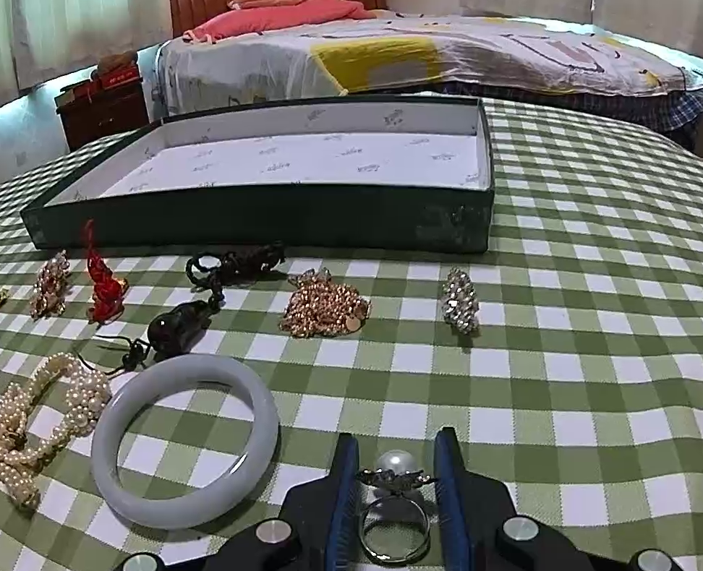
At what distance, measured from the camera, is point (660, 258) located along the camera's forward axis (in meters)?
0.21

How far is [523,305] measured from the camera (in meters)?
0.18

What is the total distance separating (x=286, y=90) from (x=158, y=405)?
64.3cm

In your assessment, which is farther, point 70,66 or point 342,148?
point 70,66

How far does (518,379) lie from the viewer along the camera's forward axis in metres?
0.15

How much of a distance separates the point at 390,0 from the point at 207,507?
10.395 ft

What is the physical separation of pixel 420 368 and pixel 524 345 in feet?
0.14

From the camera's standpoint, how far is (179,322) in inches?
6.88

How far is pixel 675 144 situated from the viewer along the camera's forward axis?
1.570 ft

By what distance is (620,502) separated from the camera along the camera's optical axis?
0.334 feet

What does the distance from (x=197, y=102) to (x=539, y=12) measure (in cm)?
144.9

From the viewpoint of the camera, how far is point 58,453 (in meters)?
0.14

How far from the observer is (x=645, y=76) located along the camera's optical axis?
95.7 centimetres

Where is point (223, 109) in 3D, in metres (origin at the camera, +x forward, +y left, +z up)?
(0.414, 0.132, 0.181)

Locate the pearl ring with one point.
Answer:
[395,517]

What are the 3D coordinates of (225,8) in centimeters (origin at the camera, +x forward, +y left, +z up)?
(217.0, 77.2, 165.0)

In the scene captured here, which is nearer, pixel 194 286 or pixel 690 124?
pixel 194 286

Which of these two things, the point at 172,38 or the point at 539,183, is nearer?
the point at 539,183
